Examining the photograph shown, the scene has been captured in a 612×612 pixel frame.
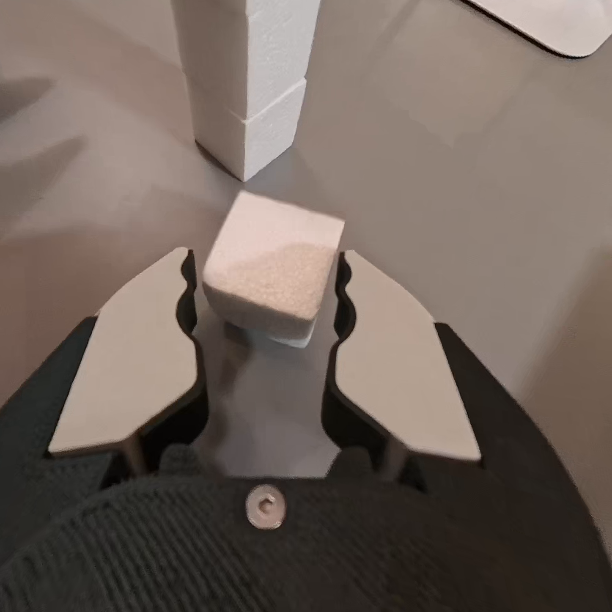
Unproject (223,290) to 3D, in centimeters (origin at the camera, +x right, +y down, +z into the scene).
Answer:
(-3.3, -0.7, 12.9)

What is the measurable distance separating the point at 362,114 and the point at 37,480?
264mm

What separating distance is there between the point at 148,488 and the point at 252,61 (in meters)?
0.153

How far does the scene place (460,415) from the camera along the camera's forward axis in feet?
0.248

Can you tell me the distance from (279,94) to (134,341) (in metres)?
0.149

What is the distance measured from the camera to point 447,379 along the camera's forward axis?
8.3cm

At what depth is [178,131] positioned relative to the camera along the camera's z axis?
20.8 cm

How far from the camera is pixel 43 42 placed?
209mm

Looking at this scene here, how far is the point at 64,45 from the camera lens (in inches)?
8.32

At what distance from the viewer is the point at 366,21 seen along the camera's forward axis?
27.0 centimetres

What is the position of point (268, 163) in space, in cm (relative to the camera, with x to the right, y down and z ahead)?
(-2.6, -9.5, 21.4)

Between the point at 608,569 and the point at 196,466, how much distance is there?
6.2 cm

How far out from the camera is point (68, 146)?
191mm

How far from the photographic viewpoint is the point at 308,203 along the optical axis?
0.691ft

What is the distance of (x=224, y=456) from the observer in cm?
16.3

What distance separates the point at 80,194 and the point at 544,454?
0.231 metres

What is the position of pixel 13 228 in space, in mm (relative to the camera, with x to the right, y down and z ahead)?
(-167, -45, 171)

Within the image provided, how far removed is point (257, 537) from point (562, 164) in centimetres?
30.8
